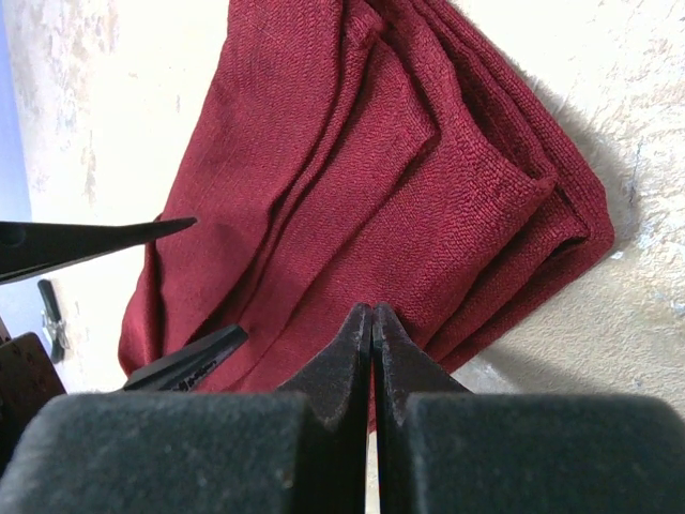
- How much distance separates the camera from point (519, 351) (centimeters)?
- It's 13.0 cm away.
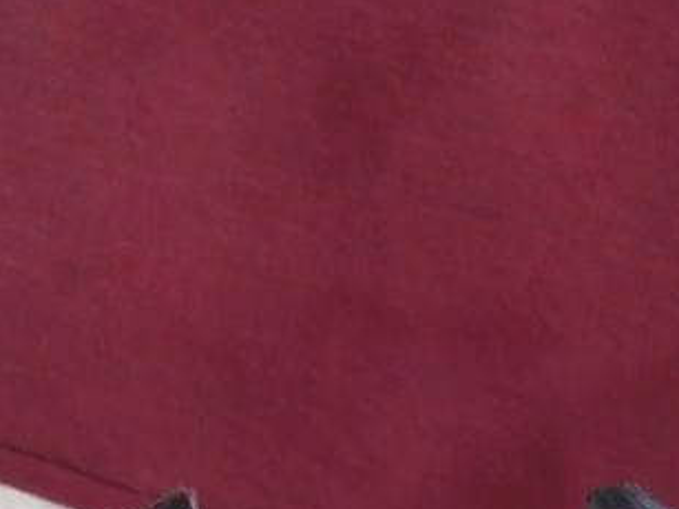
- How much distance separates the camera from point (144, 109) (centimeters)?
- It's 23.3 cm away.
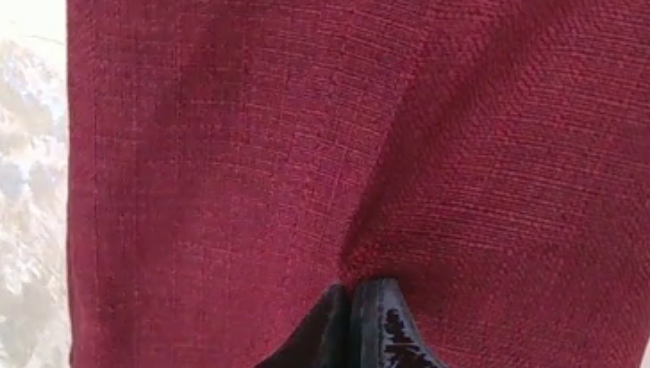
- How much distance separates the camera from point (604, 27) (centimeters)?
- It's 14.7 cm away.
